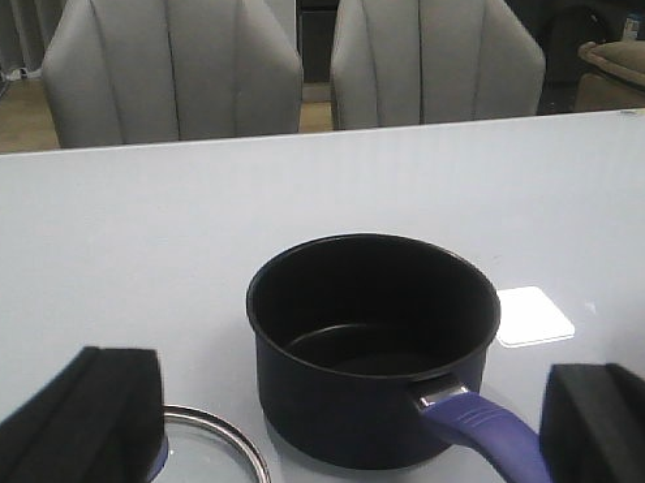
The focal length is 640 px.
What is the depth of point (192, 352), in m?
0.508
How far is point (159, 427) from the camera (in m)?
0.108
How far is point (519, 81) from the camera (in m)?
1.298
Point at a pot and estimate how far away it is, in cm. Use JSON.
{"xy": [374, 326], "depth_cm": 53.4}
